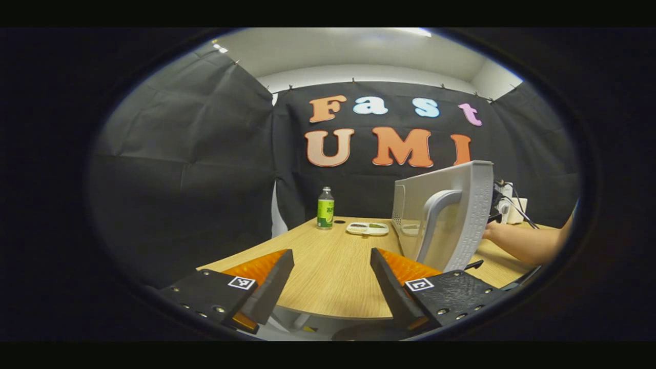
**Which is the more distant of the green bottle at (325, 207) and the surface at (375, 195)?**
That would be the surface at (375, 195).

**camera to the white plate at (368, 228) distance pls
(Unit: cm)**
Roughly 64.2 centimeters.

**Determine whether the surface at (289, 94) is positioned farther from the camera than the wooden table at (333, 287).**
yes

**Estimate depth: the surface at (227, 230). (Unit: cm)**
It's 74.3 centimeters away.

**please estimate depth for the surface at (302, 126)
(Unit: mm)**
I'd estimate 1106 millimeters.

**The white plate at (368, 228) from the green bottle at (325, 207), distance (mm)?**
Approximately 203 millimeters.

